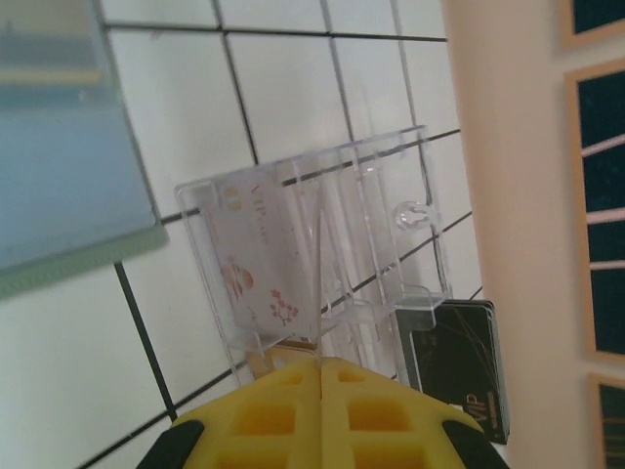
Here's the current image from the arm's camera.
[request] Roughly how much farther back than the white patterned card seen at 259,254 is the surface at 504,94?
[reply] 22.8 cm
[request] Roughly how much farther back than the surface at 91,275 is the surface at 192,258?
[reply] 3.6 cm
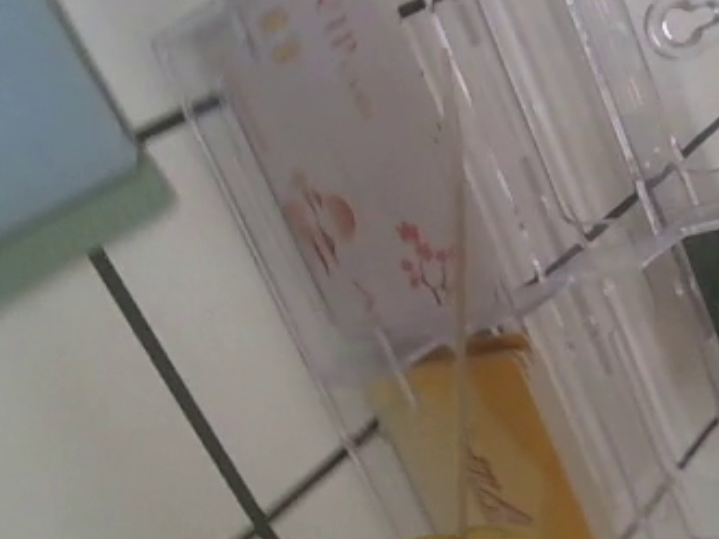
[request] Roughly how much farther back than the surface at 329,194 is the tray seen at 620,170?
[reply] 10.4 cm
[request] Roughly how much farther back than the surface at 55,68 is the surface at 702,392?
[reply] 13.1 cm
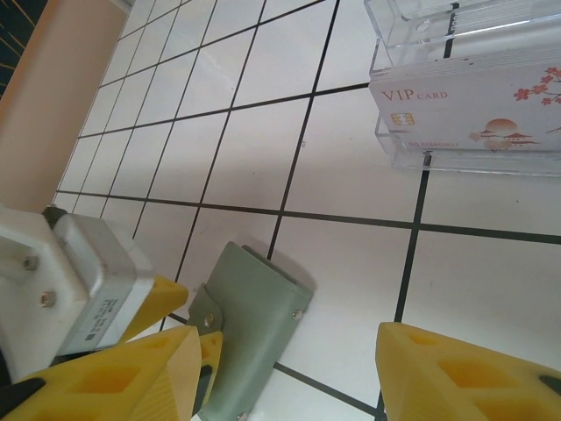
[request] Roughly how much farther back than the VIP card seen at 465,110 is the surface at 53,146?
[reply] 44.4 cm
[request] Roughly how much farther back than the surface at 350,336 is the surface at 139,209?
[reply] 19.4 cm
